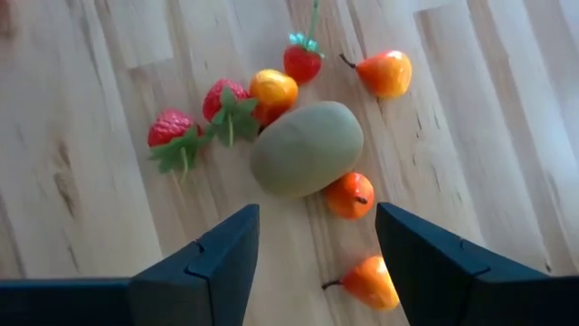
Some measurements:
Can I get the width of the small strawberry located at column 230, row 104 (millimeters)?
31 mm
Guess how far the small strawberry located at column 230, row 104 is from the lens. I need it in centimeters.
17.4 cm
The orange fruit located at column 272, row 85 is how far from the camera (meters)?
0.178 m
